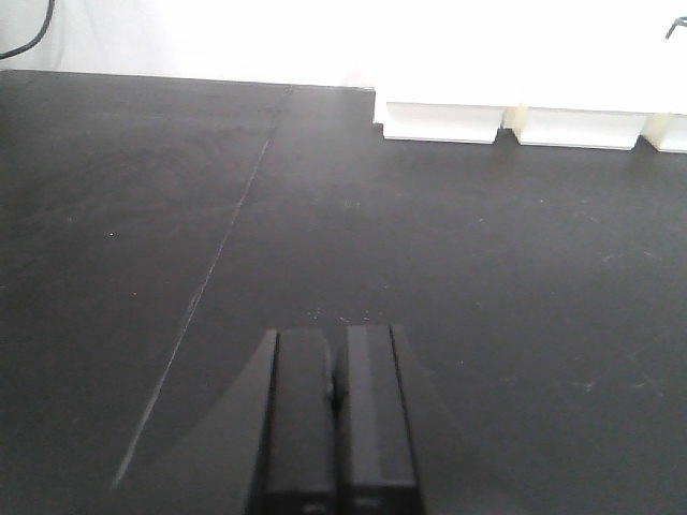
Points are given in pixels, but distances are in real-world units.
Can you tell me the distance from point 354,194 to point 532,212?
16.2cm

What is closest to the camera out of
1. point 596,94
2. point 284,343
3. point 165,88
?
point 284,343

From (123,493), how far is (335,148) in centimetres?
54.3

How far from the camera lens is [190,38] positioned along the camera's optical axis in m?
0.784

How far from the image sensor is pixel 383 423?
0.269ft

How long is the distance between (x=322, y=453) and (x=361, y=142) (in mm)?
551

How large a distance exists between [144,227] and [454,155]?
33.4 centimetres

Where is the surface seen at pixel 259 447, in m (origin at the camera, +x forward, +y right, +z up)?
(0.075, -0.010, -0.030)

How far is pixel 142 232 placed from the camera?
0.434 m

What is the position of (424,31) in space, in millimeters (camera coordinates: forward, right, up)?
(744, 128, 284)

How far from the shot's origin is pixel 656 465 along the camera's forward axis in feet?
0.871

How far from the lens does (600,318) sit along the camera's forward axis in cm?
36.0

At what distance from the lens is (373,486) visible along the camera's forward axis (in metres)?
0.070

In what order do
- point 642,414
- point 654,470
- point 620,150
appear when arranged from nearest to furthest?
point 654,470 → point 642,414 → point 620,150

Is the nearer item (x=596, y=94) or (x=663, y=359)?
(x=663, y=359)

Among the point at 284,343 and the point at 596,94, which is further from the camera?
the point at 596,94

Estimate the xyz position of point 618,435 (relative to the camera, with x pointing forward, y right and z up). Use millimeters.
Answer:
(280, 150, -105)

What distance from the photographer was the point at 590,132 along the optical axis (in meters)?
0.600

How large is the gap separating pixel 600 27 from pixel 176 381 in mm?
721

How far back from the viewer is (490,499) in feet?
0.210

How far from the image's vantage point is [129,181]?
20.04 inches

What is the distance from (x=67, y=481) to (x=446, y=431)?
23.9cm

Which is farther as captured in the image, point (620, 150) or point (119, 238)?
point (620, 150)
